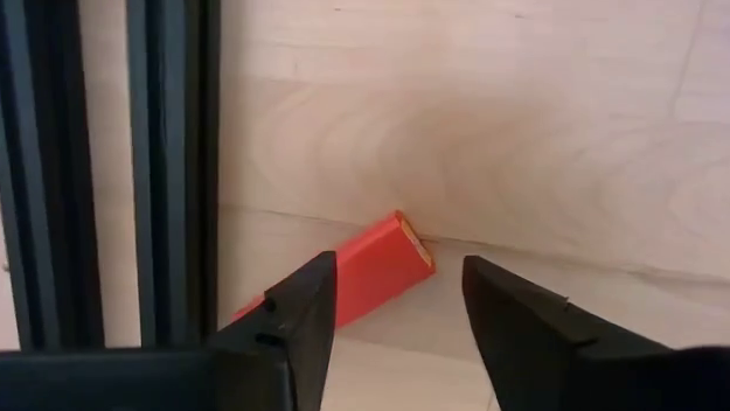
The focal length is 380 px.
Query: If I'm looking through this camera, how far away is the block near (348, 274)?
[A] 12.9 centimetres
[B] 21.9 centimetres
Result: [A] 12.9 centimetres
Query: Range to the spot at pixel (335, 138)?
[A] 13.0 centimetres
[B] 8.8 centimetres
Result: [A] 13.0 centimetres
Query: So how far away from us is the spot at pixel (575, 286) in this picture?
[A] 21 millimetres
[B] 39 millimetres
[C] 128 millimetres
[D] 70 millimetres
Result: [C] 128 millimetres
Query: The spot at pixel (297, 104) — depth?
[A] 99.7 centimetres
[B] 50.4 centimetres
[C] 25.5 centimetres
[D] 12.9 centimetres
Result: [D] 12.9 centimetres
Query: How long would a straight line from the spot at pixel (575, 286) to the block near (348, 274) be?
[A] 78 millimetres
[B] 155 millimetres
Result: [A] 78 millimetres
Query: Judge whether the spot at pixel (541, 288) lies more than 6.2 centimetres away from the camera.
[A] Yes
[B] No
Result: [A] Yes
